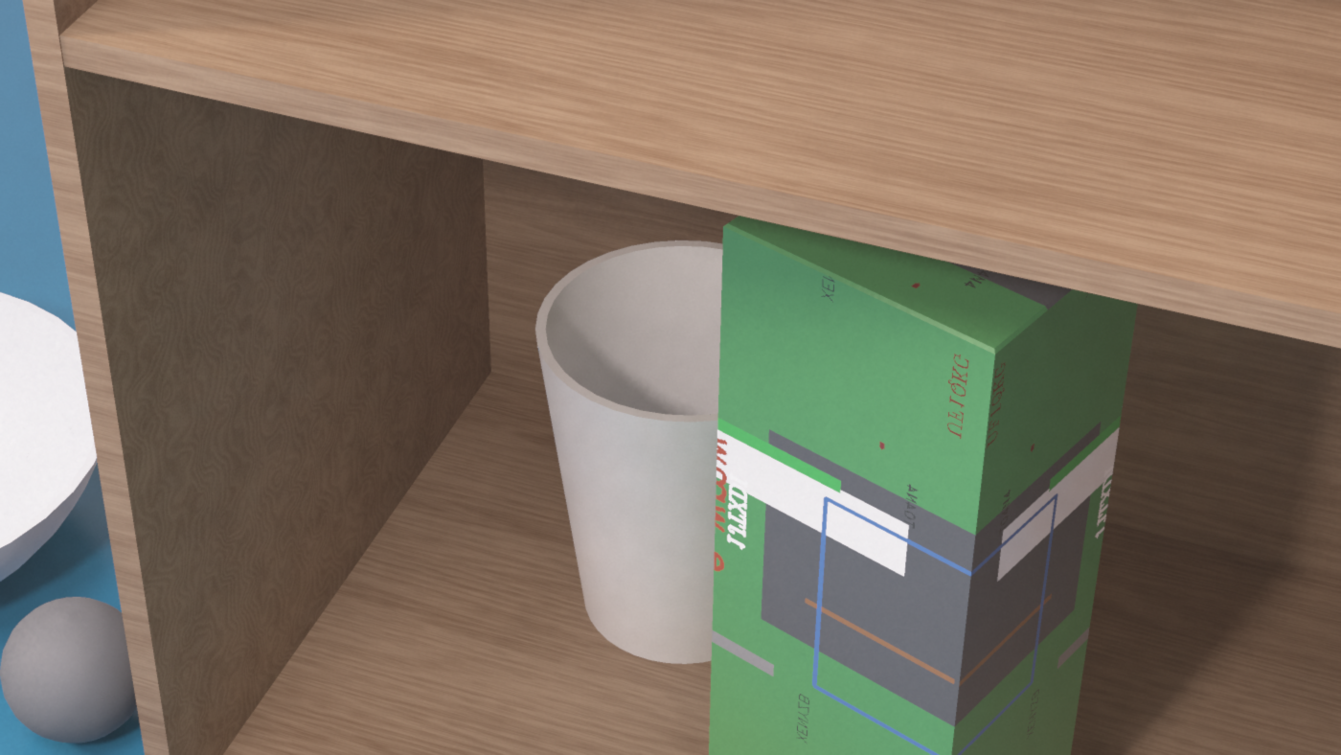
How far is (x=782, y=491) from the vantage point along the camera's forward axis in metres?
0.666

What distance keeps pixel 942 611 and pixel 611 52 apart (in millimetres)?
161

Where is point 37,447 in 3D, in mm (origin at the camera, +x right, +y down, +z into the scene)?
(-213, 24, 885)

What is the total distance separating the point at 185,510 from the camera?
0.724 meters

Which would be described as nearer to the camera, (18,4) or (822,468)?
(822,468)

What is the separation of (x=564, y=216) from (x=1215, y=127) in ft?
1.110

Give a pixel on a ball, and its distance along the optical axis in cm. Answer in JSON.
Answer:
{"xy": [69, 671], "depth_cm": 77.3}

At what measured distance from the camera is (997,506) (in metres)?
0.630

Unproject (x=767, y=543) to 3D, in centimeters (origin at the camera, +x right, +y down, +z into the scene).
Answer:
(2.5, 4.3, 68.0)

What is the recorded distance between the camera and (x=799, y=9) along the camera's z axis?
61.7 centimetres

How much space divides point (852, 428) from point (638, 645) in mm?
201

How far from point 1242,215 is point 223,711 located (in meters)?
0.364

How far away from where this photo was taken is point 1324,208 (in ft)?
1.819

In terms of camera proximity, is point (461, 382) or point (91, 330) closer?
point (91, 330)

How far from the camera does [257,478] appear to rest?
2.507ft

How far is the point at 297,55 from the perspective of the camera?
23.57 inches

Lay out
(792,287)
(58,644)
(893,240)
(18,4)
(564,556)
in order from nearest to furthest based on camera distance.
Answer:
(893,240) → (792,287) → (58,644) → (564,556) → (18,4)

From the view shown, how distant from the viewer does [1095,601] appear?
84.3cm
